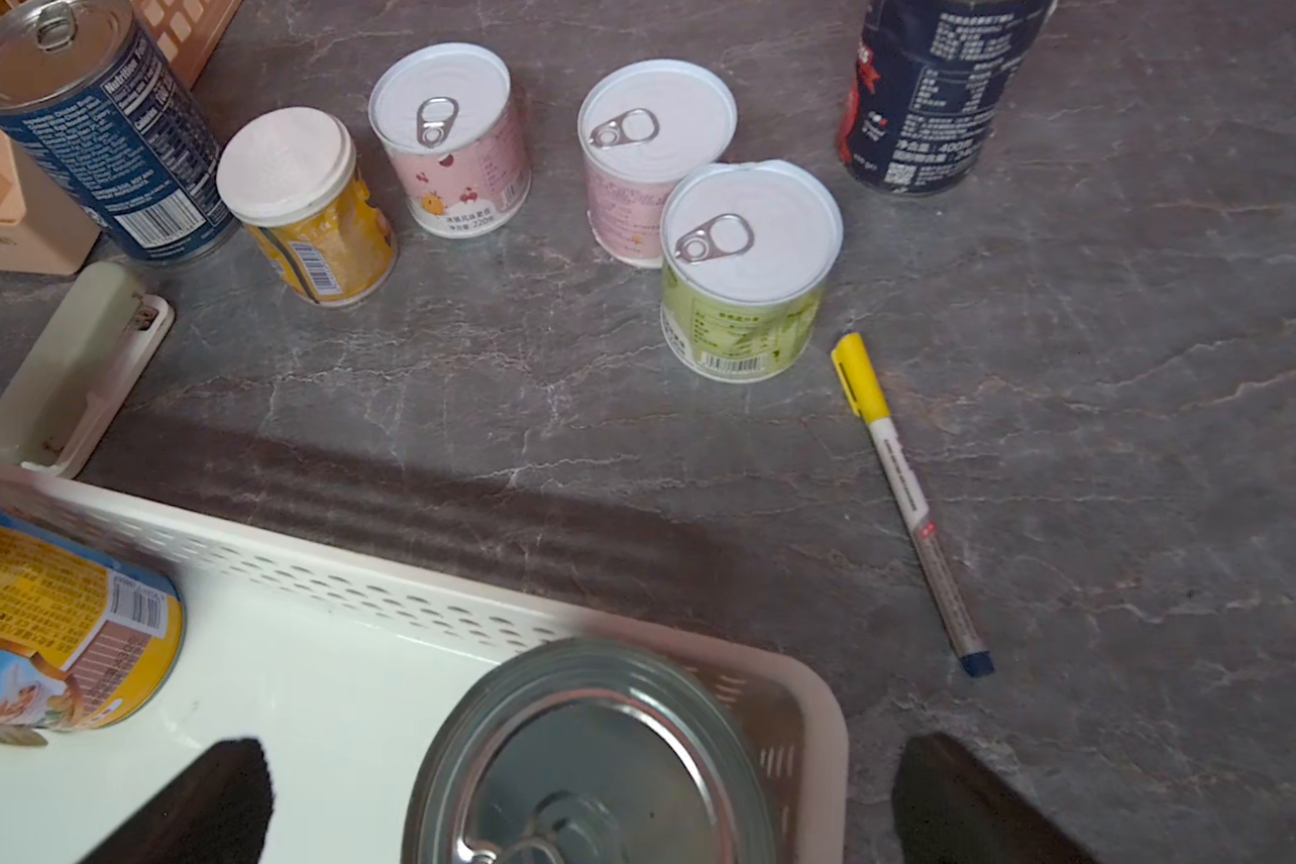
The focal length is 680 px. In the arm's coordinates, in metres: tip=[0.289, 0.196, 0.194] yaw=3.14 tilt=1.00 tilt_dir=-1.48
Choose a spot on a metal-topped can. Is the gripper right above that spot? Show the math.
Metal-topped can: pixel (599, 832)
Going straight down, the gripper lands at: (620, 797)
Offset right in the picture ≈ -0.005 m
Offset up in the picture ≈ -0.006 m
Picture right, in the arm's axes = (cos(yaw), sin(yaw)) = (cos(3.14), sin(3.14)) = (-1.000, 0.002)
Picture up, in the arm's axes = (-sin(yaw), cos(yaw)) = (-0.002, -1.000)
Move = offset right × picture right + offset up × picture up = -0.005 × (-1.000, 0.002) + (-0.006) × (-0.002, -1.000) = (0.005, 0.006) m
Goal = tip + move = (0.289, 0.196) + (0.005, 0.006) = (0.294, 0.202) m
Length of the move = √(0.005² + 0.006²) = 0.008 m
Lined up (within 0.02 m)? 0.008 < 0.02, so yes
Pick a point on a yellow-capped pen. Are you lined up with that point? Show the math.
Yellow-capped pen: pixel (908, 497)
Going straight down, the gripper lands at: (620, 797)
Offset right in the picture ≈ 0.114 m
Offset up in the picture ≈ 0.104 m
Picture right, in the arm's axes = (cos(yaw), sin(yaw)) = (cos(3.14), sin(3.14)) = (-1.000, 0.002)
Picture up, in the arm's axes = (-sin(yaw), cos(yaw)) = (-0.002, -1.000)
Move = offset right × picture right + offset up × picture up = 0.114 × (-1.000, 0.002) + 0.104 × (-0.002, -1.000) = (-0.114, -0.104) m
Goal = tip + move = (0.289, 0.196) + (-0.114, -0.104) = (0.175, 0.092) m
Length of the move = √((-0.114)² + (-0.104)²) = 0.154 m
Lined up (within 0.02 m)? 0.154 ≥ 0.02, so no
